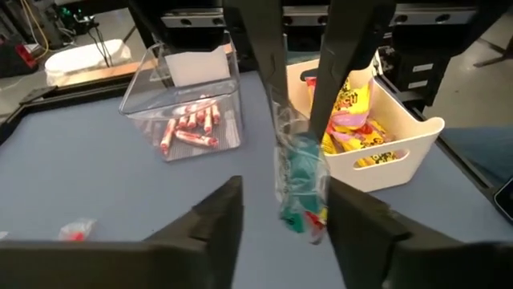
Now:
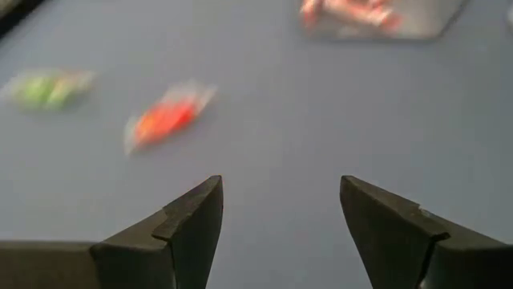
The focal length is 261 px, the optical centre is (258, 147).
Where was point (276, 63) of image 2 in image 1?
[146, 185]
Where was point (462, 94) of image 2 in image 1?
[252, 181]
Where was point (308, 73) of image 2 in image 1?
[164, 188]
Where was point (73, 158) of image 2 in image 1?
out of view
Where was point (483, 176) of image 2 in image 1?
[253, 232]
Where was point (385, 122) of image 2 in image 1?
hidden
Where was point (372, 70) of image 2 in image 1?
[203, 177]
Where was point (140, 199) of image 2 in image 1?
out of view
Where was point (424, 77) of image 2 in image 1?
[233, 175]
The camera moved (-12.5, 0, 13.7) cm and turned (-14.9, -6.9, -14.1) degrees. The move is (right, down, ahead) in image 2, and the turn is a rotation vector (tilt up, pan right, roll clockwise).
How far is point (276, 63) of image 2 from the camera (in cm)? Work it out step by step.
Same point in image 1: (146, 185)
Lens distortion: small
Without the rotation = (146, 185) rotated by (14.9, 6.9, 14.1) degrees = (183, 93)
Parallax in x = 183 - 276 = -93 px
Pixels from centre = 183 - 258 = -75 px
Depth = (focal length × move right - pixels from centre × move ahead) / parallax = (261 × (-12.5) - (-75) × 13.7) / (-93) = (-3262.5 - (-1027.5)) / (-93) = -2235 / (-93) = 24.0 cm
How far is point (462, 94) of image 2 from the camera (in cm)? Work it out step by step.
Same point in image 1: (252, 181)
Lens distortion: small
Without the rotation = (252, 181) rotated by (14.9, 6.9, 14.1) degrees = (284, 115)
Parallax in x = 284 - 462 = -178 px
Pixels from centre = 284 - 258 = 26 px
Depth = (focal length × move right - pixels from centre × move ahead) / parallax = (261 × (-12.5) - 26 × 13.7) / (-178) = (-3262.5 - 356.2) / (-178) = -3618.7 / (-178) = 20.3 cm
